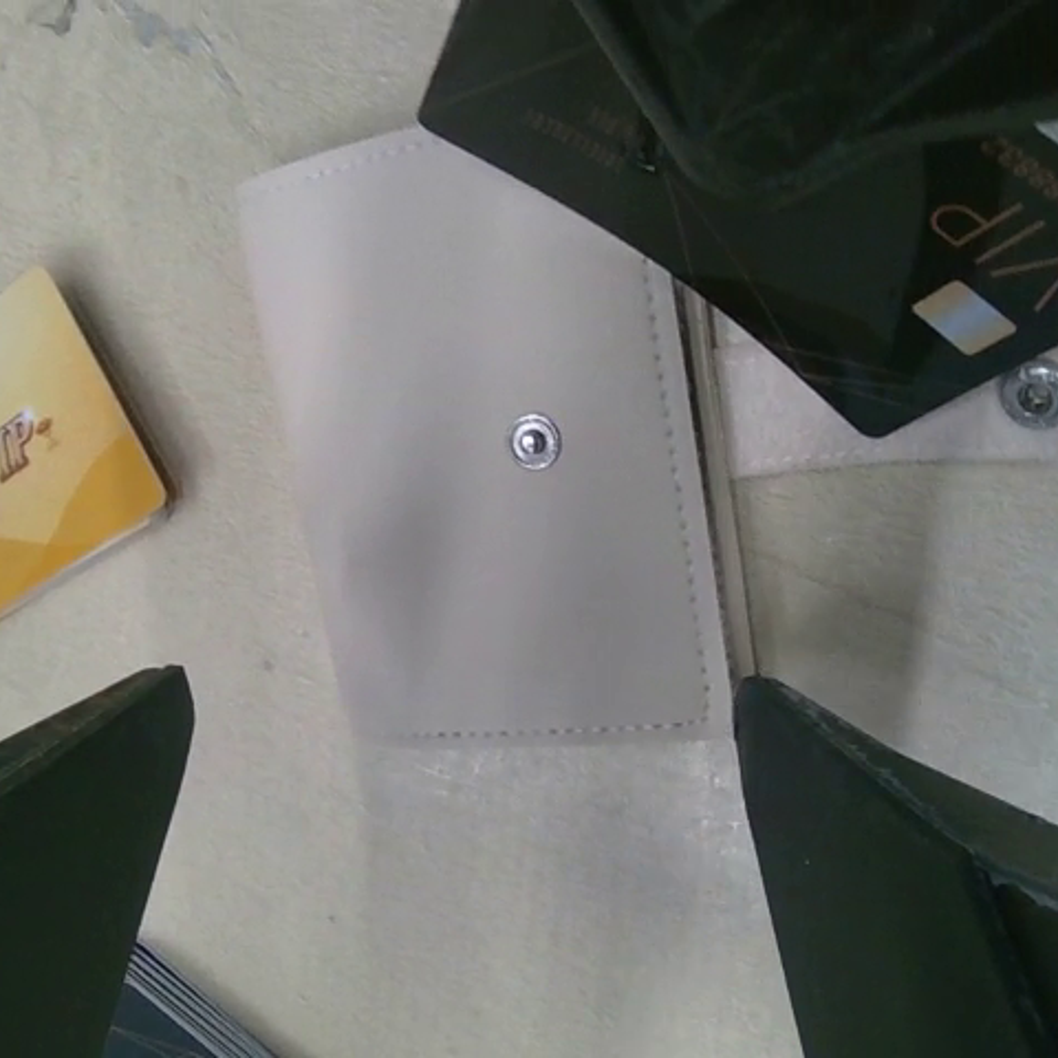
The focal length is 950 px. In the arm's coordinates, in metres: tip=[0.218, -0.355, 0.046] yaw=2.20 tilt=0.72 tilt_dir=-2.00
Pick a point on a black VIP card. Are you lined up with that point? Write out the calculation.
Black VIP card: at (966, 252)
Where the gripper would land, going straight down: (518, 645)
Error right in the image ≈ 0.065 m
Error up in the image ≈ 0.066 m
Image right, in the arm's axes = (cos(yaw), sin(yaw)) = (cos(2.20), sin(2.20)) = (-0.589, 0.808)
Image up, in the arm's axes = (-sin(yaw), cos(yaw)) = (-0.808, -0.589)
Move = error right · image right + error up · image up = 0.065 · (-0.589, 0.808) + 0.066 · (-0.808, -0.589) = (-0.092, 0.014) m
Goal = tip + move = (0.218, -0.355) + (-0.092, 0.014) = (0.126, -0.341) m
Distance to move = √((-0.092)² + 0.014²) = 0.093 m
Lined up (within 0.02 m)? 0.093 ≥ 0.02, so no
